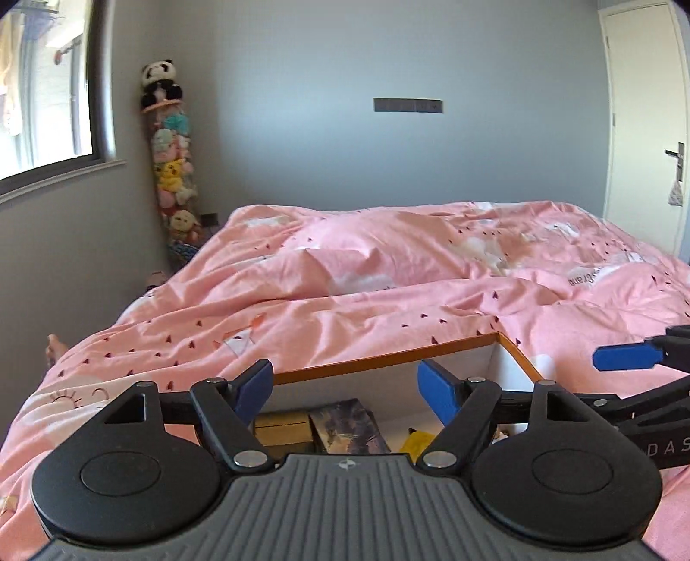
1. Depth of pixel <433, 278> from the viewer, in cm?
It's roughly 64.9 cm from the lens.
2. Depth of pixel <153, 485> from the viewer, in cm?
It's roughly 4.5 cm from the lens.
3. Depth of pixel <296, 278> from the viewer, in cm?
It's roughly 65.2 cm from the lens.
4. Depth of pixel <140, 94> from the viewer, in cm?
It's roughly 142.0 cm from the lens.
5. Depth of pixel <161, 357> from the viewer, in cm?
It's roughly 44.0 cm from the lens.
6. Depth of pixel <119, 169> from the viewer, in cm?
It's roughly 135.9 cm from the lens.
